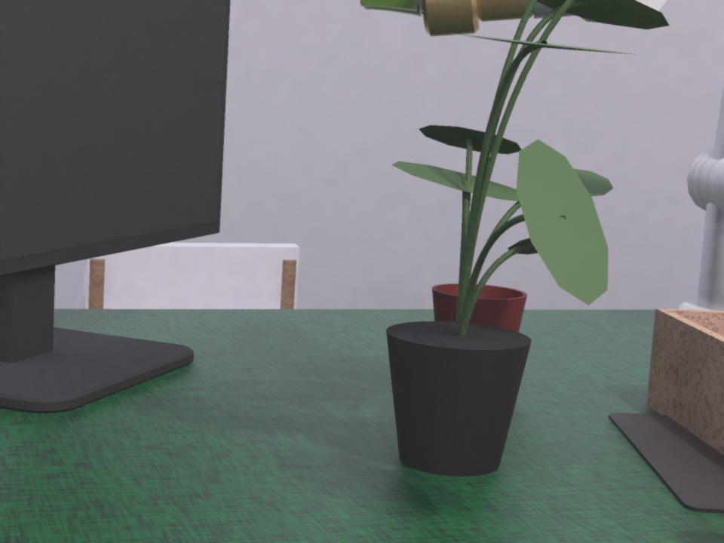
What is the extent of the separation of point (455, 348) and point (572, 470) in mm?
121

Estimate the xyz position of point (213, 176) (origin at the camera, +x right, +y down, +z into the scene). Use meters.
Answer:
(-0.140, -0.089, 1.243)

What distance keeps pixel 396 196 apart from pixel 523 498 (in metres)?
3.085

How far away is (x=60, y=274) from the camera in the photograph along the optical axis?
3485 millimetres

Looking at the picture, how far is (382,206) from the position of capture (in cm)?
381.6

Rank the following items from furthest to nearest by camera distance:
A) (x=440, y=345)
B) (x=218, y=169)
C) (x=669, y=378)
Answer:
(x=218, y=169) → (x=669, y=378) → (x=440, y=345)

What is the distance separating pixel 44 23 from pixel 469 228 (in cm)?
36.6

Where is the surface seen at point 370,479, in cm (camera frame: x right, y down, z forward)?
(0.5, 12.3, 78.1)

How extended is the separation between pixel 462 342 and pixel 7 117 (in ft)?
1.201

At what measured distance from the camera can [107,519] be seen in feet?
2.245

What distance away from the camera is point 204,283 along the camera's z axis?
100.64 inches

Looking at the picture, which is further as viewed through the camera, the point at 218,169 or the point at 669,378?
the point at 218,169

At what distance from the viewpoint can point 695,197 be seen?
1.296 meters

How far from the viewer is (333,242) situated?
377.4 cm

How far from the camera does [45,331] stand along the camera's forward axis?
3.338ft

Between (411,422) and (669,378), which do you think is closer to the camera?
(411,422)

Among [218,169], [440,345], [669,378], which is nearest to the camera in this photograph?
[440,345]

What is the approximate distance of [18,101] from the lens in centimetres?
93.5

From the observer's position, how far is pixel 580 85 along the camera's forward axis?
13.151 feet

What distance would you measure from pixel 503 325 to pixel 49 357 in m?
0.346

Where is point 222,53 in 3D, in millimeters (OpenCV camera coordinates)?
(-130, -203, 1233)

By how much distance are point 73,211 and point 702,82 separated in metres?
3.460

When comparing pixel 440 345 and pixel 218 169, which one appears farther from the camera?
pixel 218 169
